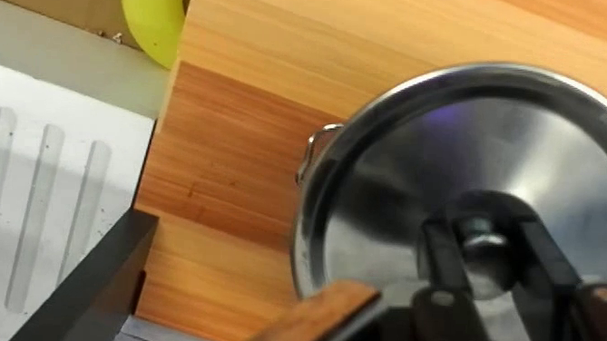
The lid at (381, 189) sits 167 mm from the camera.
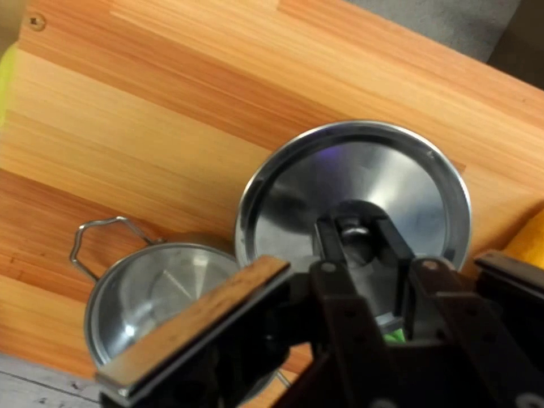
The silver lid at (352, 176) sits 181 mm from the camera.
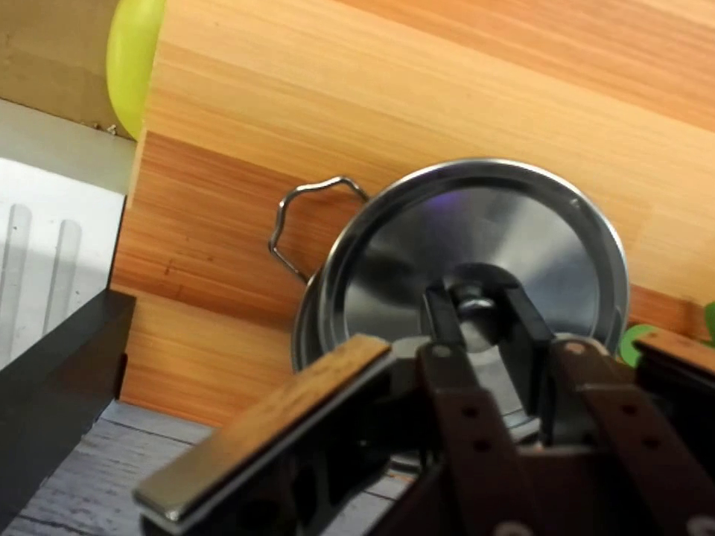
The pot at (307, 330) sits 185 mm from the camera.
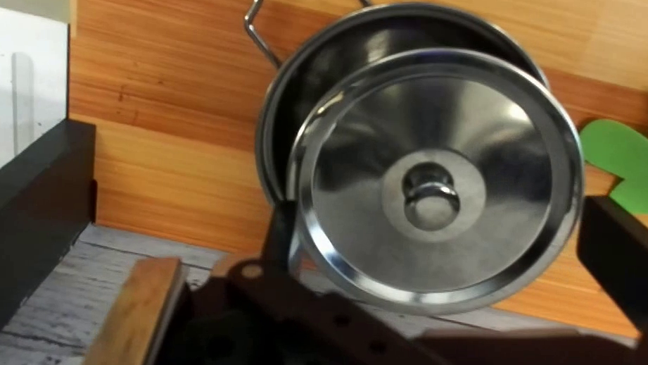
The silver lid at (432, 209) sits 154 mm from the camera.
